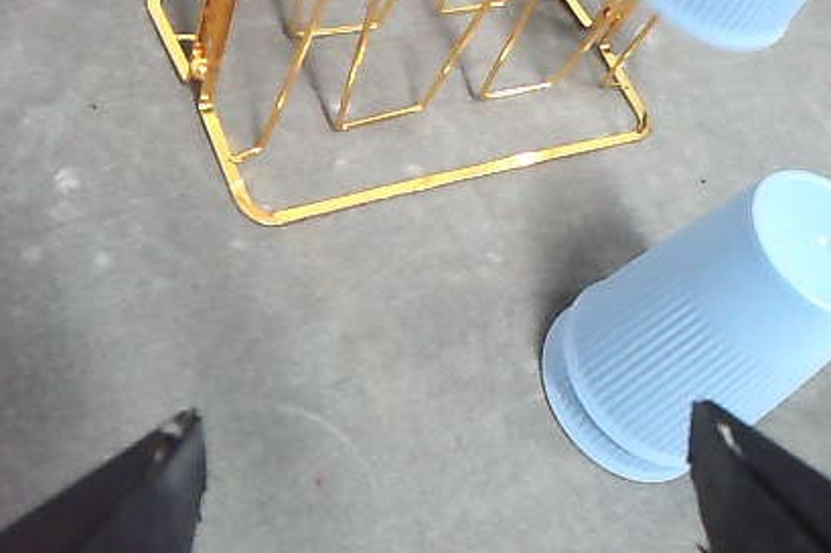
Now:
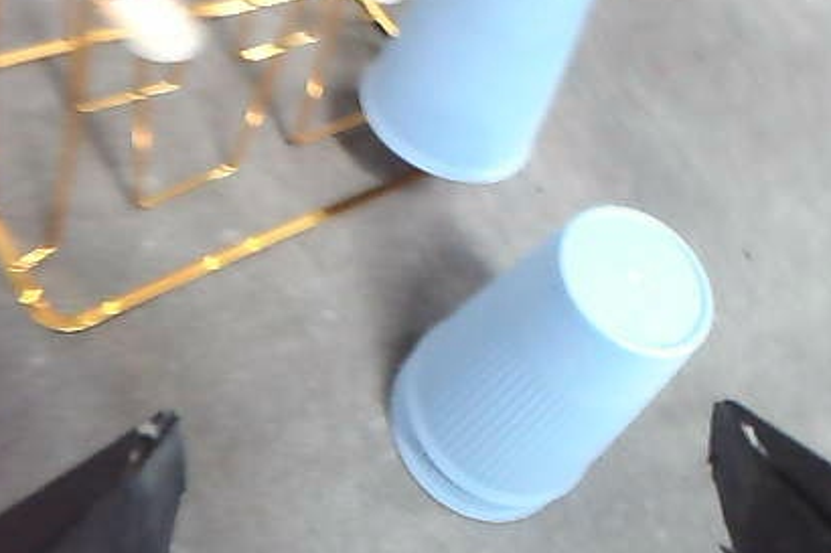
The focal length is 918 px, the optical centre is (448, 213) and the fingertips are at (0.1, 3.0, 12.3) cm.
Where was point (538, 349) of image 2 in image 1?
[717, 298]
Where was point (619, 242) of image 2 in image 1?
[810, 204]
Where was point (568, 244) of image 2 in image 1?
[761, 196]
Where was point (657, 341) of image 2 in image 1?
out of view
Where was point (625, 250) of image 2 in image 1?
[815, 212]
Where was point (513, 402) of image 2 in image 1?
[681, 350]
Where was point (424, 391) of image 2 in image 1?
[582, 337]
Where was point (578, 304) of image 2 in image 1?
[768, 253]
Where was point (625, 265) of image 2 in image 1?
[814, 227]
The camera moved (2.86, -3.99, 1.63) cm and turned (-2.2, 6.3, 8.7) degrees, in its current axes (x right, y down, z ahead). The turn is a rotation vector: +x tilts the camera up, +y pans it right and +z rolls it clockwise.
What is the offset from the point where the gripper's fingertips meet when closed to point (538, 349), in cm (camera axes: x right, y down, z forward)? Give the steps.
Match in image 1: (717, 298)
Lens distortion: small
With the camera's turn undone = (717, 298) rotated by (2.2, -6.3, -8.7) degrees = (617, 228)
Disparity in y = 228 - 349 = -121 px
Pixels from centre = 228 - 213 = 15 px
Depth = (focal length * move down - pixels from centre * move ahead) / disparity = (918 * (-3.99) - 15 * 1.63) / (-121) = (-3662.82 - 24.45) / (-121) = -3687.27 / (-121) = 30.5 cm
Right of the camera = (x - centre x) * depth / focal length = (538 - 448) * 30.5 / 918 = 3.0 cm
Down from the camera = (y - centre y) * depth / focal length = (349 - 213) * 30.5 / 918 = 4.5 cm
From the fingertips = (right, down, depth) - fingertips = (3.0, 4.5, 30.5) - (0.1, 3.0, 12.3) = (2.9, 1.5, 18.2) cm
Is that point where the fingertips would close? no
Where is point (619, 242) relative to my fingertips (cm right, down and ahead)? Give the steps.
Match in image 1: (810, 204)
Lens distortion: small
With the camera's turn undone = (810, 204) rotated by (2.2, -6.3, -8.7) degrees = (691, 124)
Disparity in y = 124 - 242 = -118 px
Pixels from centre = 124 - 213 = -89 px
Depth = (focal length * move down - pixels from centre * move ahead) / disparity = (918 * (-3.99) - (-89) * 1.63) / (-118) = (-3662.82 - (-145.07)) / (-118) = -3517.75 / (-118) = 29.8 cm
Right of the camera = (x - centre x) * depth / focal length = (619 - 448) * 29.8 / 918 = 5.6 cm
Down from the camera = (y - centre y) * depth / focal length = (242 - 213) * 29.8 / 918 = 0.9 cm
From the fingertips = (right, down, depth) - fingertips = (5.6, 0.9, 29.8) - (0.1, 3.0, 12.3) = (5.5, -2.1, 17.5) cm
Is that point where the fingertips would close? no
